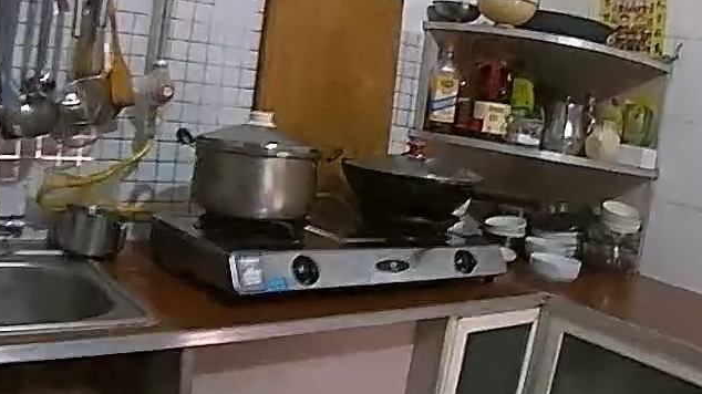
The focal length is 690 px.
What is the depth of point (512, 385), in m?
1.591
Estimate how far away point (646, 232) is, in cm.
192.8
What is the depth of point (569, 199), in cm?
211.2
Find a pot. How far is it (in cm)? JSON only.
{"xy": [250, 173], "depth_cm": 125.4}
